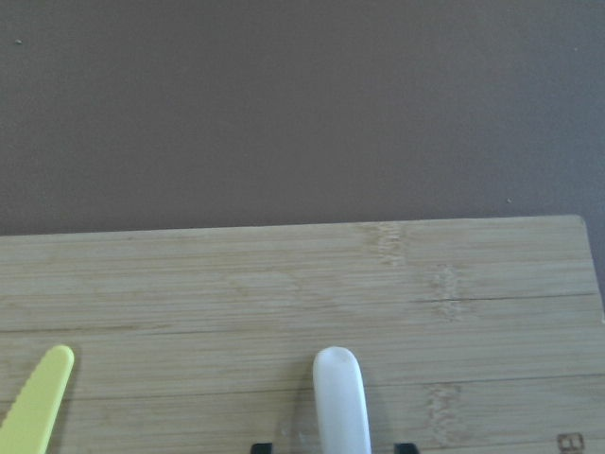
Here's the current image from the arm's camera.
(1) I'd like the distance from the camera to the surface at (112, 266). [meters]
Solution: Close to 0.165 meters.
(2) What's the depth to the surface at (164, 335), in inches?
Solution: About 6.2 inches.
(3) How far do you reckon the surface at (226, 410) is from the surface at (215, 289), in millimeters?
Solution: Around 42 millimeters.
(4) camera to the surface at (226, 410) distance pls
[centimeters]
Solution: 15.2 centimeters, roughly.
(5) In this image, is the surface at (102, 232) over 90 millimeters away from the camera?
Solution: Yes.
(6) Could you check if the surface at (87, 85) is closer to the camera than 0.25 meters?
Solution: Yes.
